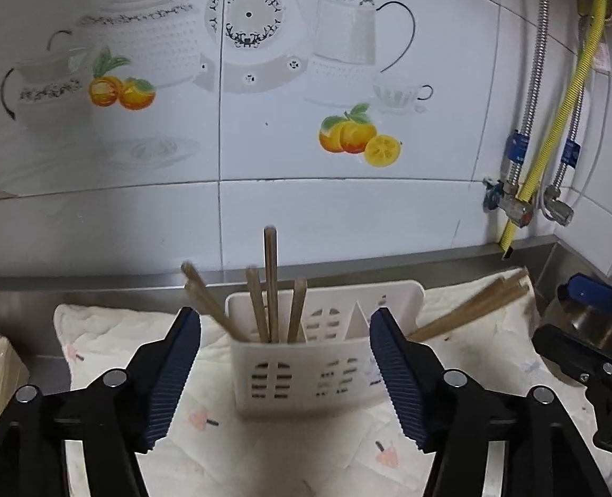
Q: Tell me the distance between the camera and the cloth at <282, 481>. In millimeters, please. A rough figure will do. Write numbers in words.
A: Two hundred sixty-seven millimetres
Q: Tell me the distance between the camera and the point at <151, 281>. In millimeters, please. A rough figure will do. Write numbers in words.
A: Three hundred thirty-six millimetres
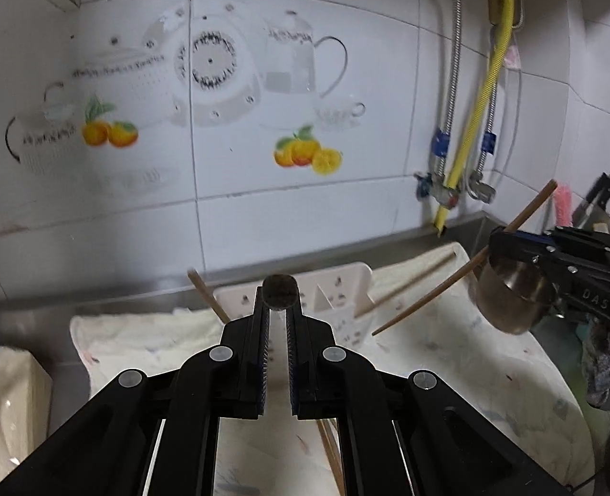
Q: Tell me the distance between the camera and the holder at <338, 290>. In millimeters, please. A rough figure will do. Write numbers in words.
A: Three hundred ninety-four millimetres
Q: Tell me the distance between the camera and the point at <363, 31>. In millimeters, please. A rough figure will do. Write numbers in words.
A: Three hundred seven millimetres
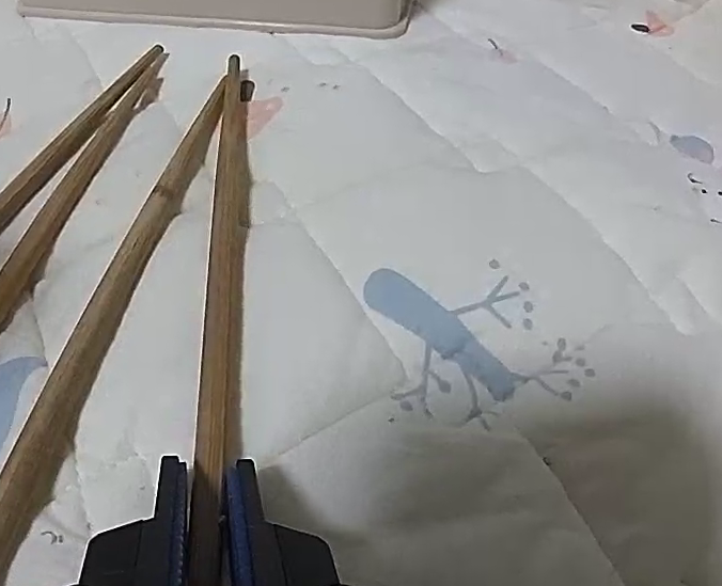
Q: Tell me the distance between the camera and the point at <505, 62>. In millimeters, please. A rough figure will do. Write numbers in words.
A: Two hundred fifty-eight millimetres
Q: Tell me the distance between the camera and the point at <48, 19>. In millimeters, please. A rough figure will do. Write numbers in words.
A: Two hundred seventy-two millimetres
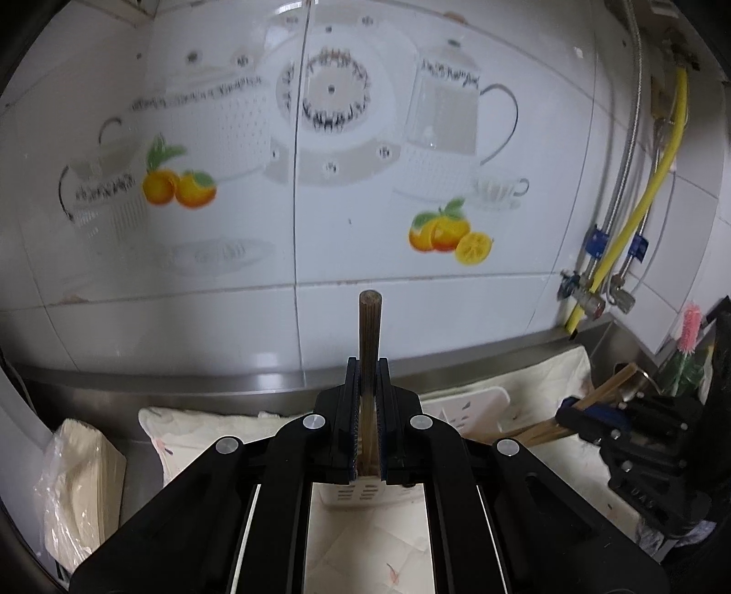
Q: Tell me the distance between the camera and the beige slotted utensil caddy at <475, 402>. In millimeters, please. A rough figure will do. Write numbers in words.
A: Two hundred seventy millimetres
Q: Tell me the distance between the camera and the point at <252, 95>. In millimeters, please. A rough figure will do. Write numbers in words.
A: One hundred forty-eight millimetres
